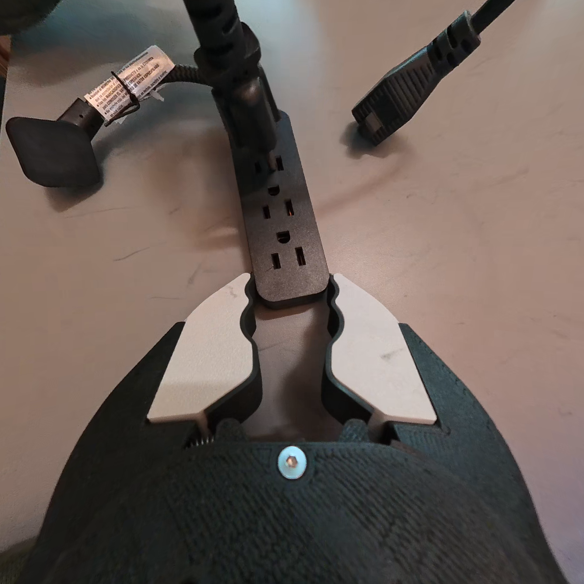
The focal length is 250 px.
What's the 3D distance the prong located at (271,160) to point (403,249)?
approx. 95 millimeters
What's the 3D distance the black power strip located at (284,221) to point (78,73)?
approx. 206 millimeters
What's the 3D distance point (473,150) to point (230,456)?
approx. 226 millimeters
What's the 3D distance point (440,334) to point (383,179)?
approx. 106 millimeters
So how far away from us is the prong located at (271,160) in this picture?
approx. 137 millimeters
Need the closer of point (383,179) and the black power strip located at (284,221) to the camera.
the black power strip located at (284,221)
How far off is point (78,73) from whoever took this picture?
approx. 183 millimeters
